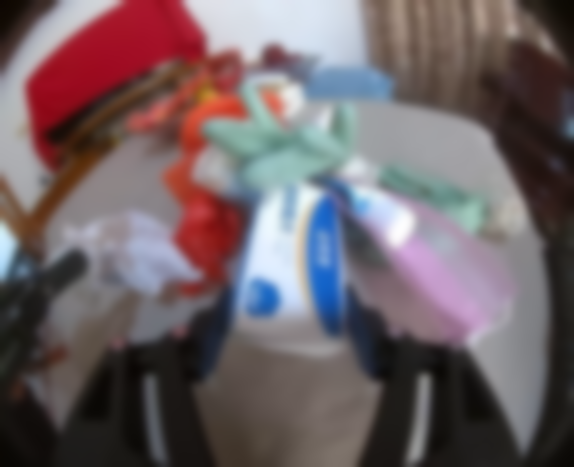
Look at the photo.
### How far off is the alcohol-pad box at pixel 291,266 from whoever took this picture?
10.8 centimeters

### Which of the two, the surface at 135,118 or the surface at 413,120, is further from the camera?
the surface at 135,118

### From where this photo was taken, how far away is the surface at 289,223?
12.3 centimeters

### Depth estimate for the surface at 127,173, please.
39.1 centimeters

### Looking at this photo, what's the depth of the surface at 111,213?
28.6 centimeters

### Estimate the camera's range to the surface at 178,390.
4.6 centimeters

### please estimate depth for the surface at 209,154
14.0 centimeters

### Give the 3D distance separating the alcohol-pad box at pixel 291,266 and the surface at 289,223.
2.6 centimeters

